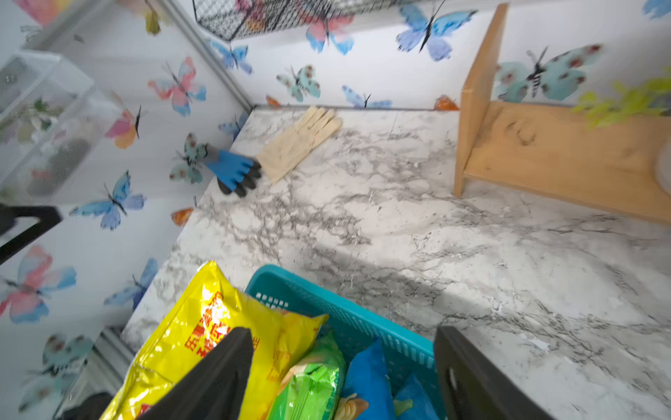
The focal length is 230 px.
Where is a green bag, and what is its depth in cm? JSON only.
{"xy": [311, 388], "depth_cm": 21.5}
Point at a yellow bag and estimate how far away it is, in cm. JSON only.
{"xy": [213, 308], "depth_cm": 20.3}
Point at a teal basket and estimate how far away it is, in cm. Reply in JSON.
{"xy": [276, 286], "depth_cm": 40.3}
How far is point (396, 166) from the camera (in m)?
0.516
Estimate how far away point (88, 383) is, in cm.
54.7
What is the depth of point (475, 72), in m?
0.272
